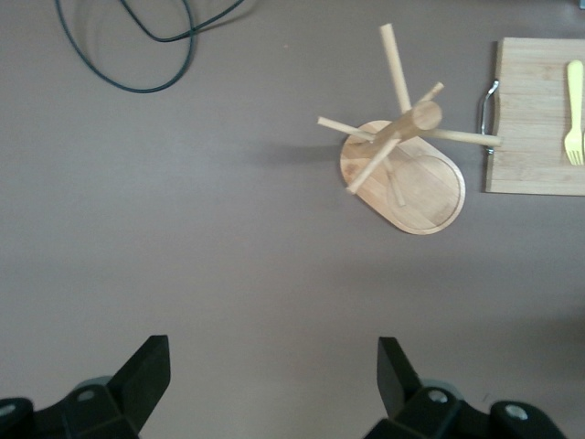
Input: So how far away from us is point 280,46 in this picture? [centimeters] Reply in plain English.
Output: Maybe 56.6cm.
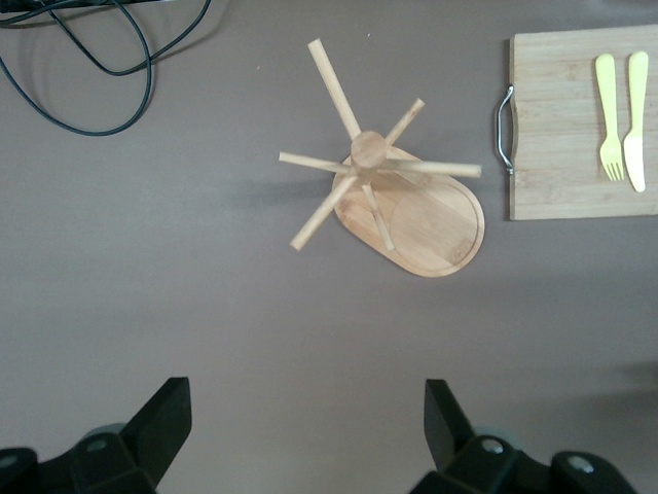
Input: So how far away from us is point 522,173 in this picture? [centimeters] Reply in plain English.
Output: Maybe 52.3cm.
